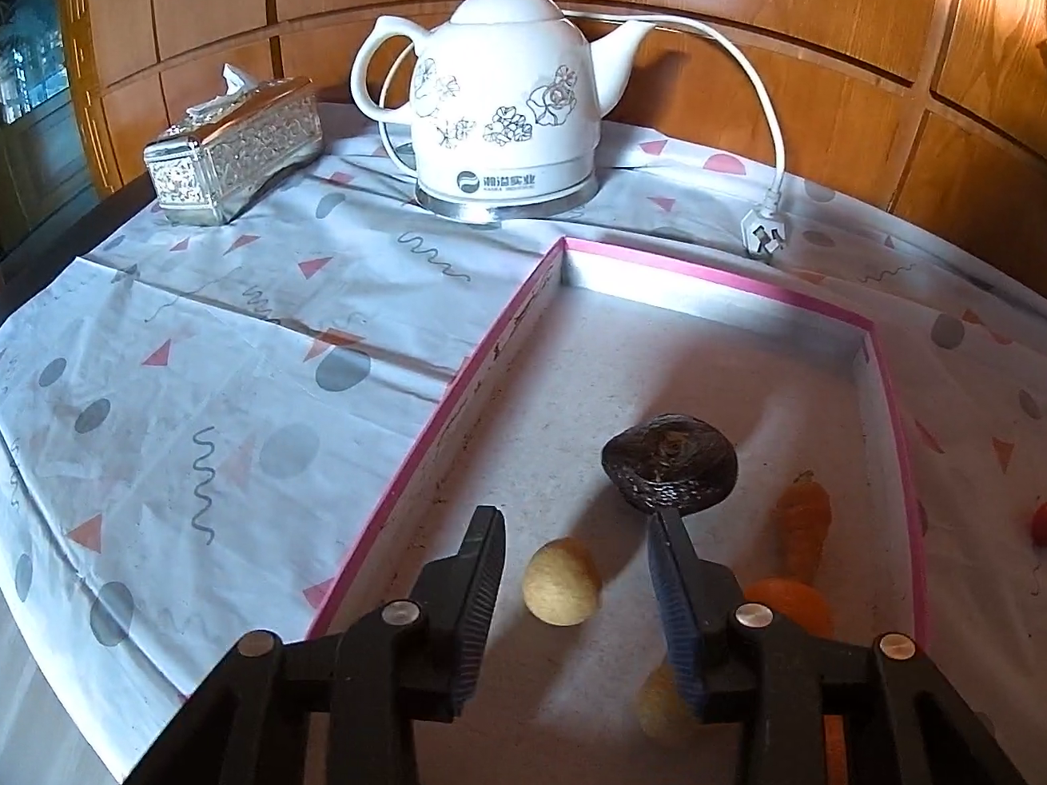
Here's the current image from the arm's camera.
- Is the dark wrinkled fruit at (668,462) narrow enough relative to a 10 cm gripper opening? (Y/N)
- Y
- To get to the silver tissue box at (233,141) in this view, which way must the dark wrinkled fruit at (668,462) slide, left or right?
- Left
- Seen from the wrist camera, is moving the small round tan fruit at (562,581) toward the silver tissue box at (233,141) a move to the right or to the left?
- Left
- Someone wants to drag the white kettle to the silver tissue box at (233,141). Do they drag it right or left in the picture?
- Left
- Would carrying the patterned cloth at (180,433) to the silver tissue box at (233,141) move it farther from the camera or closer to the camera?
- Farther
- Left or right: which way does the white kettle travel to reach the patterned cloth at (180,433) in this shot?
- Left
